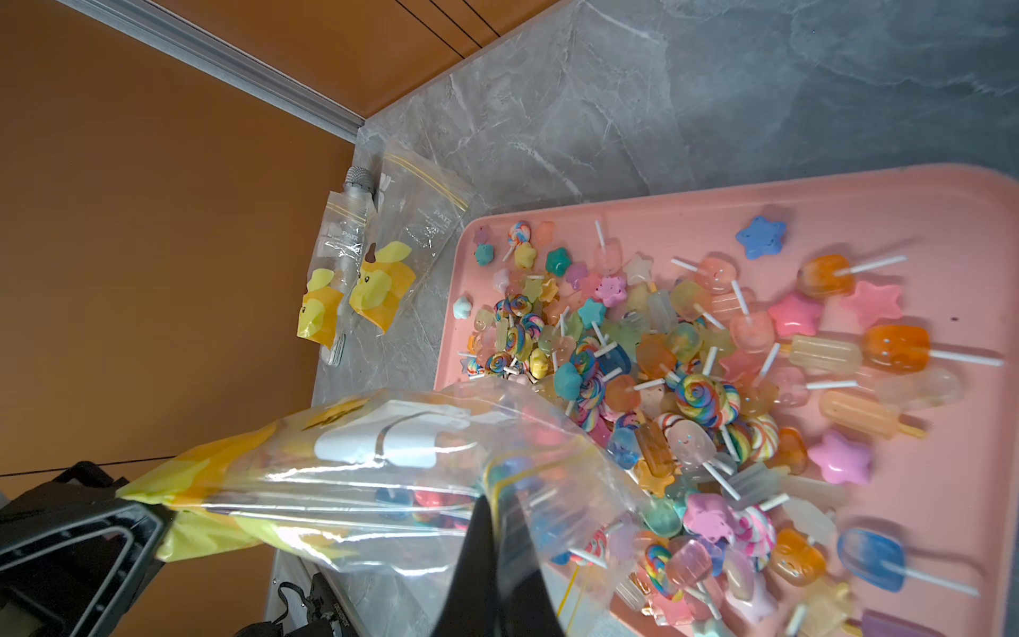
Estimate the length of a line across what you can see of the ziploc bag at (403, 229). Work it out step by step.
Physical size: about 19.8 cm
Opposite edges: (365, 318), (433, 163)
Size in pixels = sqrt((433 - 365)^2 + (318 - 163)^2) = 169 px
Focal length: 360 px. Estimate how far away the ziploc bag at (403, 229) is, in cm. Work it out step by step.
Distance from the camera = focal length * physical size / size in pixels = 360 * 19.8 / 169 = 42.2 cm
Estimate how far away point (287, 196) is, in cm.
66.6
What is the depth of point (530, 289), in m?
0.33
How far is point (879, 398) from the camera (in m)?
0.17
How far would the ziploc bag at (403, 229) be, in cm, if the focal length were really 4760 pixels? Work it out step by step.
Distance from the camera = focal length * physical size / size in pixels = 4760 * 19.8 / 169 = 557.7 cm
